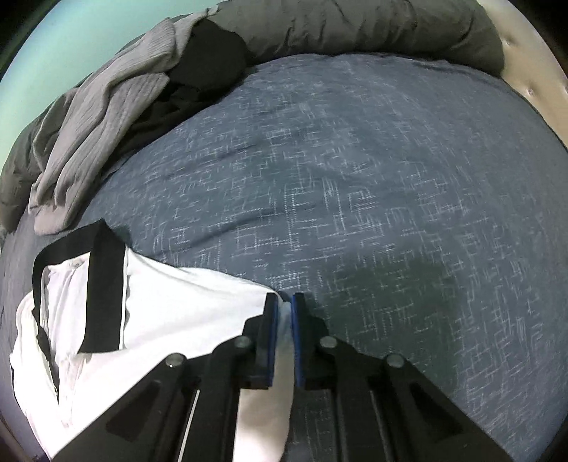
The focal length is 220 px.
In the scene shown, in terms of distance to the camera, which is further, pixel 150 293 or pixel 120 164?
pixel 120 164

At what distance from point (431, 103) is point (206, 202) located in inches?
12.46

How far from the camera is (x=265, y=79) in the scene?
0.272 metres

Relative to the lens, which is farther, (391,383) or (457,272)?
(457,272)

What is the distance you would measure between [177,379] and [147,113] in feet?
1.153

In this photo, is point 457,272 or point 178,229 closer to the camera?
point 457,272

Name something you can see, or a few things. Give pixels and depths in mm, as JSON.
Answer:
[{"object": "folded-in black cuff", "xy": [103, 295], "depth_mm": 135}, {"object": "white shirt", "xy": [185, 306], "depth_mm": 131}]

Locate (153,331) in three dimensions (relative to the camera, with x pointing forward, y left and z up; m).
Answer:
(0.126, 0.093, -0.064)

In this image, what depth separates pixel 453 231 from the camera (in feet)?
0.419

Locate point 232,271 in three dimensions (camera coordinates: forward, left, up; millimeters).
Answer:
(142, 34, -19)

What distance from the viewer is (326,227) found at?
5.76 inches

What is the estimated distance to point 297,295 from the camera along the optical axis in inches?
4.75

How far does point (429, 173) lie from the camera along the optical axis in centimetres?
15.4

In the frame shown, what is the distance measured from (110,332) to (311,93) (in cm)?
34.0

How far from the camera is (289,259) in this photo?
0.460ft

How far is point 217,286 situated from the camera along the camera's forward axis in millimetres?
135

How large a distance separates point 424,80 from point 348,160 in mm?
283

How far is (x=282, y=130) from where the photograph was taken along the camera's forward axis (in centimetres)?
20.3
